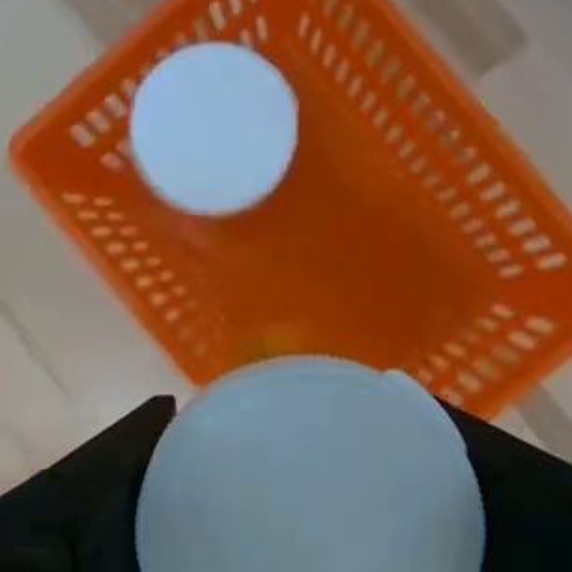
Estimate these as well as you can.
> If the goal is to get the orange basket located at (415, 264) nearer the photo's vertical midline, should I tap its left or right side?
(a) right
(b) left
(a)
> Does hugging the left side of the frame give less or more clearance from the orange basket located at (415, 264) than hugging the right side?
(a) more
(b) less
(a)
